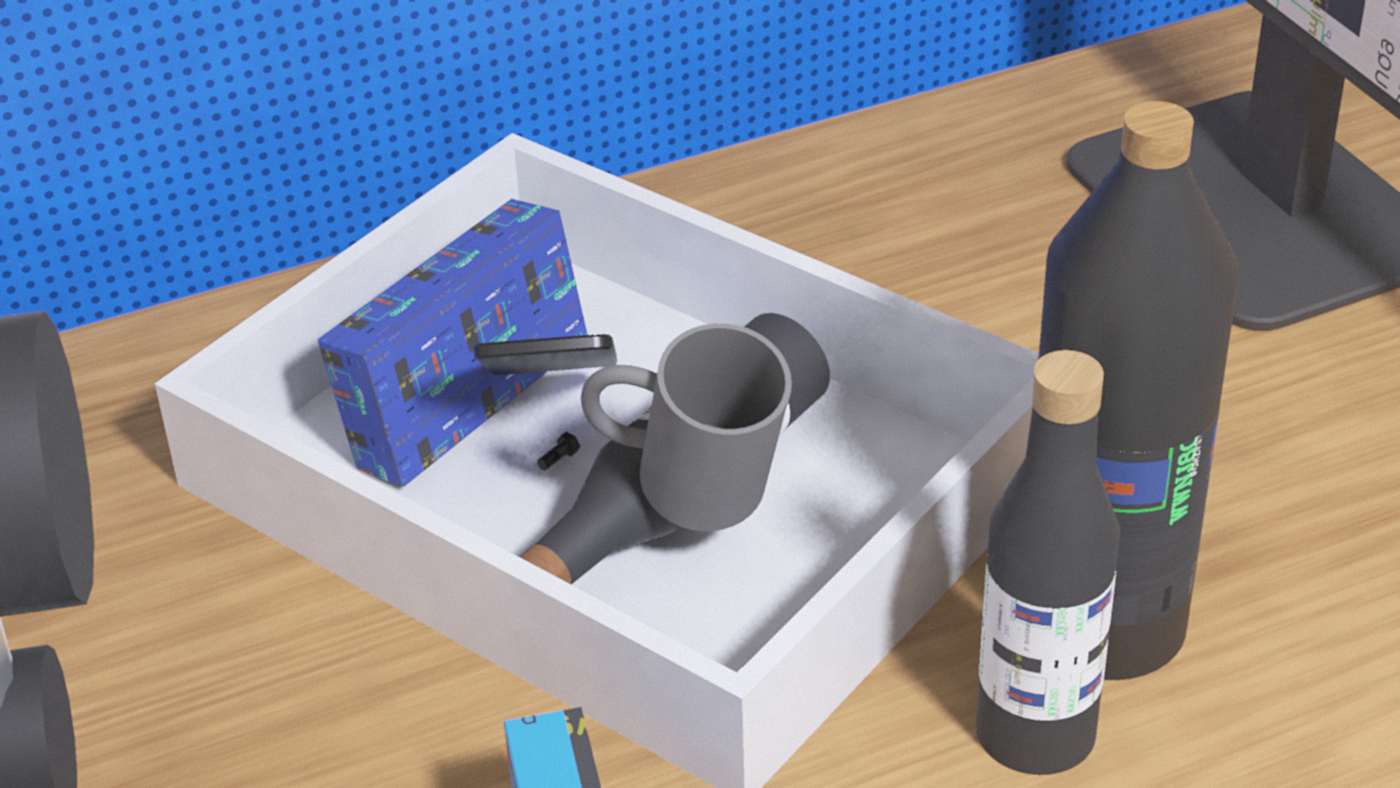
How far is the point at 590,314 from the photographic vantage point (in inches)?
56.79

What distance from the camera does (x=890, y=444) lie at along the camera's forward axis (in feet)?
4.401

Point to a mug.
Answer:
(712, 394)

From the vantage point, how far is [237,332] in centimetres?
132.2

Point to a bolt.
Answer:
(560, 450)

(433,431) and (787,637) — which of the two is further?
(433,431)

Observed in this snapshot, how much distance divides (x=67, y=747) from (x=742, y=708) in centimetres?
30.6

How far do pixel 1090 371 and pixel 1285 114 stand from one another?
499 mm

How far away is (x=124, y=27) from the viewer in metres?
1.464

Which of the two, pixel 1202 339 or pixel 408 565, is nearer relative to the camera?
pixel 1202 339

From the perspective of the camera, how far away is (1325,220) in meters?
1.483

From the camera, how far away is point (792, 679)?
1.135 meters

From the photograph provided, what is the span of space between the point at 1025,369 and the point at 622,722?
0.300 metres

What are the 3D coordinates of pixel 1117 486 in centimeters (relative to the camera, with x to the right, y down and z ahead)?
(19.8, 4.4, 111.6)

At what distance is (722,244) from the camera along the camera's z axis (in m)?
1.383

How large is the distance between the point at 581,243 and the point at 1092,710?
1.597 ft

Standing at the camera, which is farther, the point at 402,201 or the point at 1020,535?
the point at 402,201

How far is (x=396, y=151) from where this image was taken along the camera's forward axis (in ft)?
5.259

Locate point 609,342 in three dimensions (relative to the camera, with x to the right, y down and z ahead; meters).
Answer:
(-0.047, -0.027, 1.212)
